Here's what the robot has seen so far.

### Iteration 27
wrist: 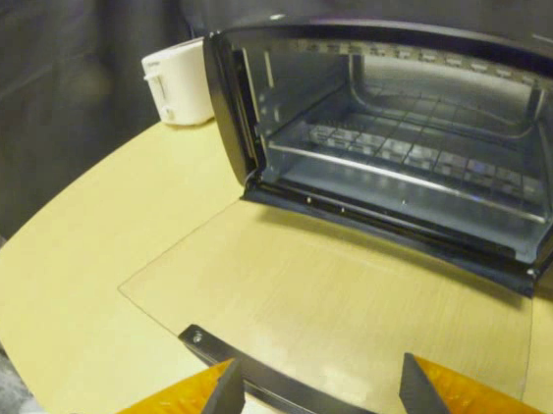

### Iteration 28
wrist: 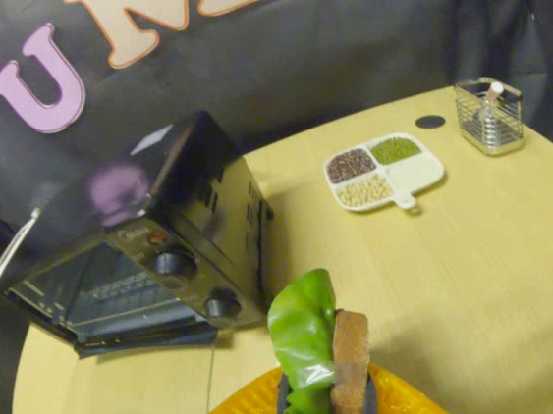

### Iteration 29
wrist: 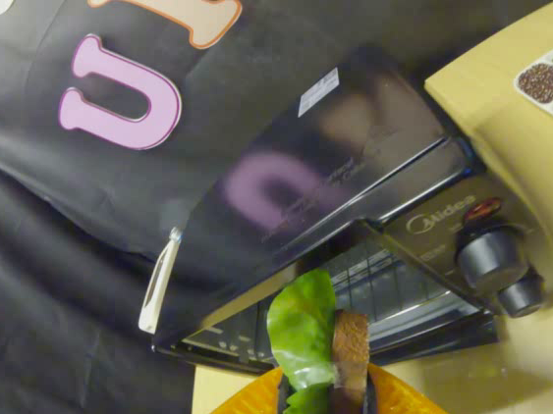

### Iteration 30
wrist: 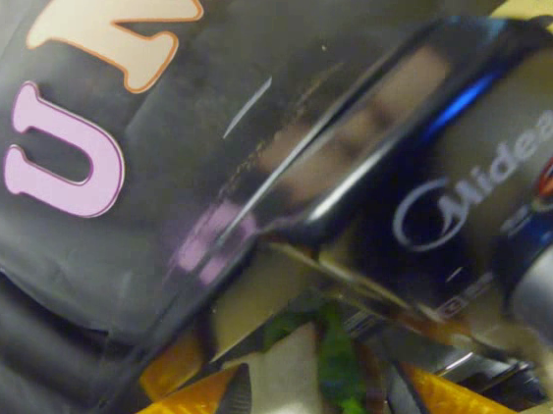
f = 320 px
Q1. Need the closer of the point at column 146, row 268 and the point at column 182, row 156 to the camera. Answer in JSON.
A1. {"estimate": "point at column 182, row 156"}

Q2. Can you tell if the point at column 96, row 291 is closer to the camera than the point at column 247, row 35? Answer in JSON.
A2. {"estimate": false}

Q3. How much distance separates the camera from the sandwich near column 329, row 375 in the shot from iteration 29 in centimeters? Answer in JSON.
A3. {"estimate_cm": 10.6}

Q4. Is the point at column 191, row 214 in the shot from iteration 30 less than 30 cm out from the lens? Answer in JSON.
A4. {"estimate": false}

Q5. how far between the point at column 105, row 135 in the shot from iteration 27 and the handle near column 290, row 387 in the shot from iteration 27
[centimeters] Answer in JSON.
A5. {"estimate_cm": 74.3}

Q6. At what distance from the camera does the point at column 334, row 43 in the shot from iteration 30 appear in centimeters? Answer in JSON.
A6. {"estimate_cm": 45.8}

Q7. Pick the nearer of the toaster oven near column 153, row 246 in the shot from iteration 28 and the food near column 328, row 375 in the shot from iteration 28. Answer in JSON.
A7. {"estimate": "food"}

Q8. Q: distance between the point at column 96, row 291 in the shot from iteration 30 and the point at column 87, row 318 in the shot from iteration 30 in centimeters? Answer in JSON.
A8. {"estimate_cm": 12.3}

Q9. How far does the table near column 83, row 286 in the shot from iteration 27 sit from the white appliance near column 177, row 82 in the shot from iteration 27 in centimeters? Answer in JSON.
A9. {"estimate_cm": 37.1}

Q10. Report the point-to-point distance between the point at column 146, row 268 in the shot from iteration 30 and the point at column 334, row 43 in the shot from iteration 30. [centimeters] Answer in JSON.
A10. {"estimate_cm": 67.4}

